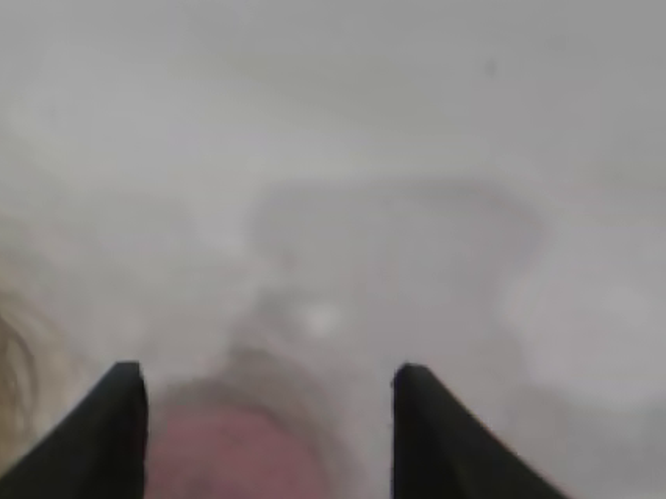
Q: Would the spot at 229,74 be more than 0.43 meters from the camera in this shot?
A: no
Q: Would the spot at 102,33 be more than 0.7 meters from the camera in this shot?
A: no
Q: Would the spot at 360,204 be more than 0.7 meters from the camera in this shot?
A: no
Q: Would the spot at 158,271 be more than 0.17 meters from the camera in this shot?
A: yes
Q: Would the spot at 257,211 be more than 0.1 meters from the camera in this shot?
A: yes
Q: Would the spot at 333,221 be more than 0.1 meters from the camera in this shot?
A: yes
